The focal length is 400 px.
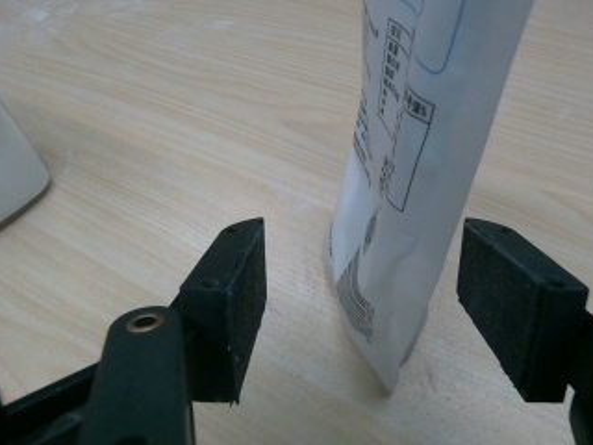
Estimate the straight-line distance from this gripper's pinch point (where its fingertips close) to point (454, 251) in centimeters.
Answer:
9.7

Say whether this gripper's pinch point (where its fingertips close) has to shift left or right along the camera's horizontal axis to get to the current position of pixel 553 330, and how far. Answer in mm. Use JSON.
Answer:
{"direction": "right", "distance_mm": 27}

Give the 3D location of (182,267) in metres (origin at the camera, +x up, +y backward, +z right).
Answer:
(-0.021, -0.190, -0.052)

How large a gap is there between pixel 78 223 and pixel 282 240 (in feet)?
0.342

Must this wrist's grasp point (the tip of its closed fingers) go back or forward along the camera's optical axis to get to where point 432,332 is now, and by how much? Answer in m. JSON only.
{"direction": "forward", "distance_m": 0.050}

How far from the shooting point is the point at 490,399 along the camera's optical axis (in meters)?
0.142

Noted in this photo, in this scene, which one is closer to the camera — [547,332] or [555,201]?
[547,332]

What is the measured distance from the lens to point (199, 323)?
71 mm

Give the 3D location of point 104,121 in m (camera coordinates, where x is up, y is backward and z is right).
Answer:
(0.065, -0.269, -0.123)

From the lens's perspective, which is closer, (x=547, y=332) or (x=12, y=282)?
(x=547, y=332)

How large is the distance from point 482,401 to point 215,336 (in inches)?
4.66

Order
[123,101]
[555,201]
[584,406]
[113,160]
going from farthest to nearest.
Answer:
[123,101]
[113,160]
[555,201]
[584,406]

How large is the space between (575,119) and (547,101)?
2.4cm

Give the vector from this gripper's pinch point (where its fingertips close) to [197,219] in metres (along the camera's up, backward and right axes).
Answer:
(0.008, -0.098, -0.068)

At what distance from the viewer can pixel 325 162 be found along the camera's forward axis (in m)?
0.233

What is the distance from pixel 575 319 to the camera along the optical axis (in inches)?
2.61

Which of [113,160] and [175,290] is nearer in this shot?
[175,290]

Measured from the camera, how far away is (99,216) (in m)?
0.214

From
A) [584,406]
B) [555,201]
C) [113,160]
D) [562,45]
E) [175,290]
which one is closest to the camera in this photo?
[584,406]

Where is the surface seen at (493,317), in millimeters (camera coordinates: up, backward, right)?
(-20, -83, 42)

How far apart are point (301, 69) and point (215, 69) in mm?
64

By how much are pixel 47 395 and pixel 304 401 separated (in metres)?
0.100

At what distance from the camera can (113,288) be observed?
185 mm

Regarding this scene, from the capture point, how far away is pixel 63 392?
0.066 meters

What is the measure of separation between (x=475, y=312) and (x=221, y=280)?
6.0cm

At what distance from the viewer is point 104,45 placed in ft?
1.121

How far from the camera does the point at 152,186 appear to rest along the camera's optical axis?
0.227 m
